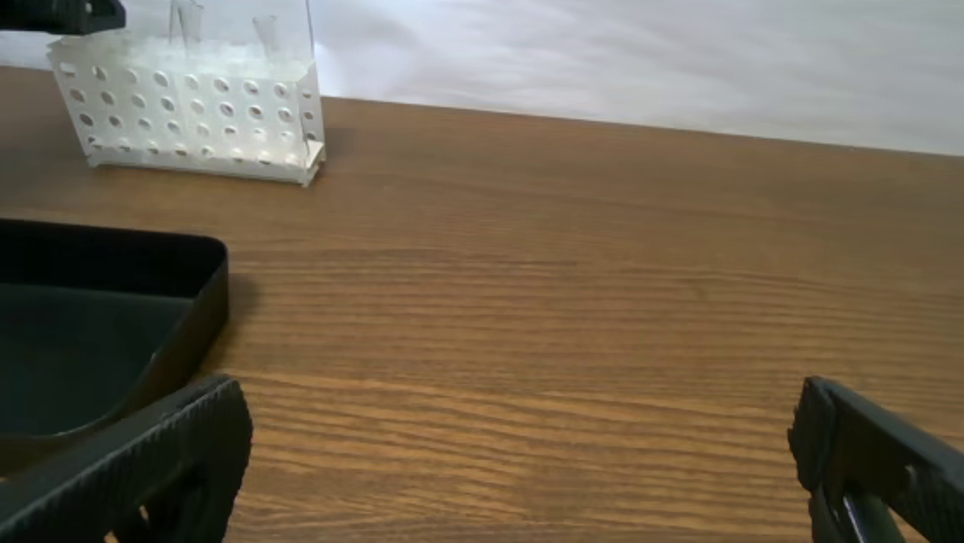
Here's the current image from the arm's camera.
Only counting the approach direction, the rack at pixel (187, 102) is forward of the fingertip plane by 34.2 cm.
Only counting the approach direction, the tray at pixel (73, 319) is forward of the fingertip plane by 18.0 cm.
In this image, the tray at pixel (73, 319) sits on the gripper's left.
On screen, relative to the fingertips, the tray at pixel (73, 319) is higher.
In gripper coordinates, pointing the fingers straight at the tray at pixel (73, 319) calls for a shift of 25.7 cm left and 11.8 cm down.
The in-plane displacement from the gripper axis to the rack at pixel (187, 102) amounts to 25.6 cm left and 3.8 cm down.
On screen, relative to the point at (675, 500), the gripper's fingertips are higher.
